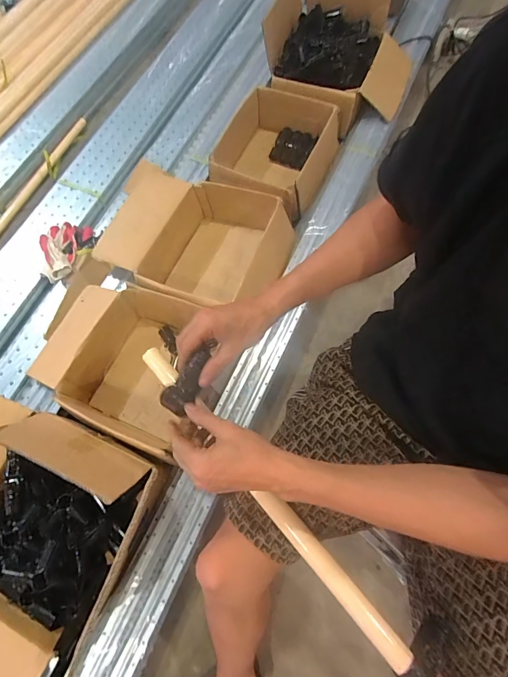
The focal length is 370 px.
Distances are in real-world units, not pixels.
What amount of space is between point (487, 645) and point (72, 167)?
4.768 ft

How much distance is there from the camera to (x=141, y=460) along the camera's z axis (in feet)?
2.358

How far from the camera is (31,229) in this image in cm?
113.2

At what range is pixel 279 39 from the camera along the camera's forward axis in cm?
116.8

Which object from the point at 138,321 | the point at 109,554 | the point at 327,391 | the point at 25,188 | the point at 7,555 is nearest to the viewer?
the point at 327,391

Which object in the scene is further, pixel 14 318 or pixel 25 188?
pixel 25 188

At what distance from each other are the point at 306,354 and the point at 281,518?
24.46 inches

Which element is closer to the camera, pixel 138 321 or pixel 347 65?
pixel 138 321

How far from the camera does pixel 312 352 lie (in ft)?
3.426

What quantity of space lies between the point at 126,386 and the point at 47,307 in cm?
34.5

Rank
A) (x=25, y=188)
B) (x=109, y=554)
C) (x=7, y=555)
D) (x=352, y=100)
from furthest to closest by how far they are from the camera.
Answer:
(x=25, y=188) > (x=352, y=100) > (x=109, y=554) > (x=7, y=555)

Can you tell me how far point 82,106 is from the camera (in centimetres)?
134.9

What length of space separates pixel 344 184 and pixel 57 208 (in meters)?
0.880

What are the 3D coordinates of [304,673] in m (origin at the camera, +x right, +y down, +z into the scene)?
(0.104, 0.686, 0.754)

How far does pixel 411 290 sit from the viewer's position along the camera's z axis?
0.400 meters

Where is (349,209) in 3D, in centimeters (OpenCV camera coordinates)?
(26.4, -35.6, 101.8)

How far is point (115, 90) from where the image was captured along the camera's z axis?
4.742 ft

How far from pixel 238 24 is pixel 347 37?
60.0 cm

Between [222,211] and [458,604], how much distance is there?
38.39 inches

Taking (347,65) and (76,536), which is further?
(347,65)

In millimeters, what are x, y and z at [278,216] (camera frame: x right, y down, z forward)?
(61, -302, 912)

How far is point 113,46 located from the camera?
4.782 ft

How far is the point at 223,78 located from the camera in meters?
1.366
